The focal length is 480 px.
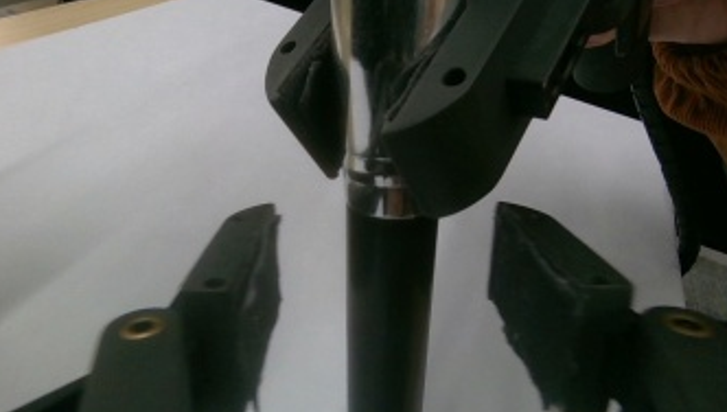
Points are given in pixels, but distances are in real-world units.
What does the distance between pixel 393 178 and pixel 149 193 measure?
0.718ft

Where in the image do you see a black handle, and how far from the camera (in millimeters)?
(388, 332), 87 millimeters

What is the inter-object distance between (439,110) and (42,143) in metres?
0.292

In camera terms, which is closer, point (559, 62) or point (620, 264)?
point (559, 62)

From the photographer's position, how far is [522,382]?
21.0cm

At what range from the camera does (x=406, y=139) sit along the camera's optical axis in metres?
0.063

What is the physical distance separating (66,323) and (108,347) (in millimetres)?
158

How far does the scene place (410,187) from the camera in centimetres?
7.0

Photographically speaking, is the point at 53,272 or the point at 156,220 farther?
the point at 156,220

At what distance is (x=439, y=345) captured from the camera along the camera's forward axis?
0.218 metres

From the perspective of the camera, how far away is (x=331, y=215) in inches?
10.70

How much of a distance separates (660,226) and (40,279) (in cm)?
36.4

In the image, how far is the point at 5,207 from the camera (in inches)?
9.00

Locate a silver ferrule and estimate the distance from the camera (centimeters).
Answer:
[388, 55], 6.9 centimeters

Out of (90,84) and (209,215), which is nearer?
(209,215)

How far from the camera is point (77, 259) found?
213 mm

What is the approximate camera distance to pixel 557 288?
0.248ft

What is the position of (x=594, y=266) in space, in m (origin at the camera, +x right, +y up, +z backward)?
(0.037, -0.010, -0.077)

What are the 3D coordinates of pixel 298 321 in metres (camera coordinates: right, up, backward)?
(-0.029, -0.052, -0.212)
